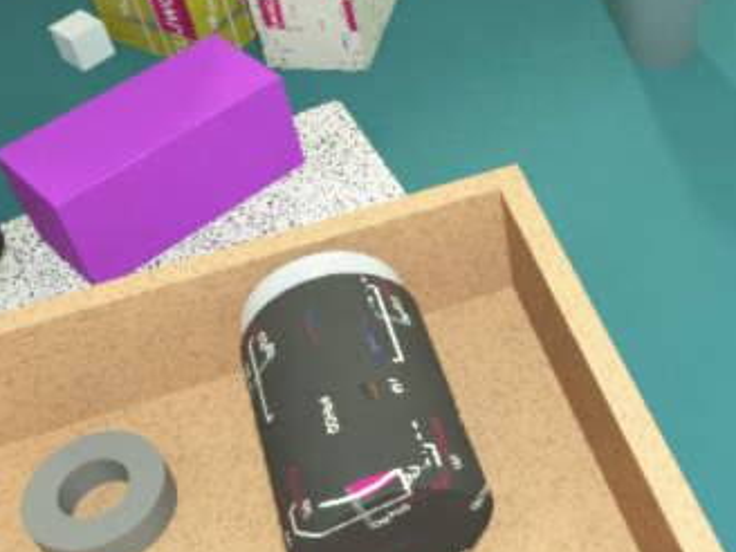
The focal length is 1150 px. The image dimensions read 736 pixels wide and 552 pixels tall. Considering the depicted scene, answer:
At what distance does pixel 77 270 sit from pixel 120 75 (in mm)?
188

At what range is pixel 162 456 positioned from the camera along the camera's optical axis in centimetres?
58.5

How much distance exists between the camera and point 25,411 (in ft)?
1.955

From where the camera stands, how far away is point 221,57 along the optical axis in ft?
2.293

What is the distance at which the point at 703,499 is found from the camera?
0.510 meters

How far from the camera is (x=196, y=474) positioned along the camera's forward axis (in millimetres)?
573

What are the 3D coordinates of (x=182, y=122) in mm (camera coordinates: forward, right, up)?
(661, -98, 84)

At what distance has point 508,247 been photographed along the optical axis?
23.47 inches

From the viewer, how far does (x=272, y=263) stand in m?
0.567

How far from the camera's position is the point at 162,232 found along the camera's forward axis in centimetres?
68.1

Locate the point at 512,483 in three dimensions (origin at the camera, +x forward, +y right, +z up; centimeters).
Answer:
(53.3, 6.7, -9.7)

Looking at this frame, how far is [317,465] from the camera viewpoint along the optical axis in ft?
1.520

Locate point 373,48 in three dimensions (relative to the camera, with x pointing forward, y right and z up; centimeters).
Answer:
(78.9, 0.5, 15.3)
